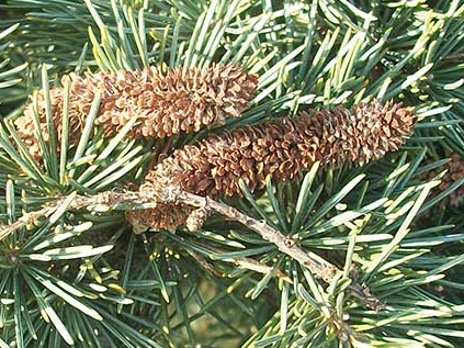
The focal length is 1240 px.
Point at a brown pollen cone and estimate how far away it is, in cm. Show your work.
Location: (273, 154)
Edges: (128, 216), (414, 113)
Size in pixels = √((414 − 128)² + (216 − 113)²) = 304 px
True size ≈ 4.9 cm
Depth = focal length × true size / size in pixels = 1240 × 4.9 / 304 = 20.0 cm
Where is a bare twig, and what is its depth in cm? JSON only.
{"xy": [185, 200], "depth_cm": 19.0}
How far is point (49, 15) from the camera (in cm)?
23.1
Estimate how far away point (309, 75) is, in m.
0.212
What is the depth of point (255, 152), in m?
0.199
